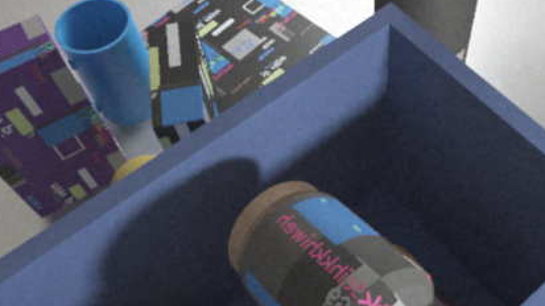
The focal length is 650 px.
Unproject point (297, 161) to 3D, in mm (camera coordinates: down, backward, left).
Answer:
(6, -448, -18)

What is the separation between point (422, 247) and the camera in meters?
0.546

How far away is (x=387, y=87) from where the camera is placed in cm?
45.4

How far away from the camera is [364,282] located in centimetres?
29.2

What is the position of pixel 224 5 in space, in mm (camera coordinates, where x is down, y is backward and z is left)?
(-160, -709, 50)

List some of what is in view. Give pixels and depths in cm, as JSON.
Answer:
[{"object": "mug", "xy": [110, 65], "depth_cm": 57.6}, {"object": "box", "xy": [24, 115], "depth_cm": 50.9}]

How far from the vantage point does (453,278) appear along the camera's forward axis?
1.734 ft

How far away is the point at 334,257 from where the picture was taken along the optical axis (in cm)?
30.8

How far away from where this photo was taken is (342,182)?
521 millimetres

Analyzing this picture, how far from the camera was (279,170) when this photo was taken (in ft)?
1.443

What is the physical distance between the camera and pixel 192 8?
712 mm
